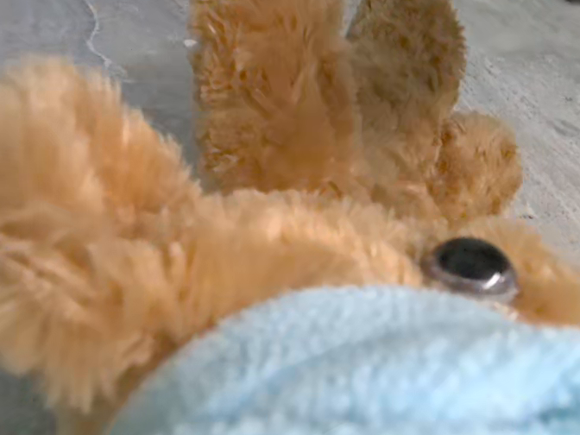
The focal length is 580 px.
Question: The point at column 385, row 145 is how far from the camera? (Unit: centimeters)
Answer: 19.5 centimeters

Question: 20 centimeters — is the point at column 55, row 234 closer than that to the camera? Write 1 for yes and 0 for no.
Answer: 1

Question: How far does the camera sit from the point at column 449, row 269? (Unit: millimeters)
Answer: 87 millimeters

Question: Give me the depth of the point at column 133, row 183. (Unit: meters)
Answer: 0.096 meters

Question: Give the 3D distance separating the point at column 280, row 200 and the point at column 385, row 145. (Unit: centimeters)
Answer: 10.4 centimeters

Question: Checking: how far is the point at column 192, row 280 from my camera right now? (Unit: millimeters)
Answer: 82 millimeters

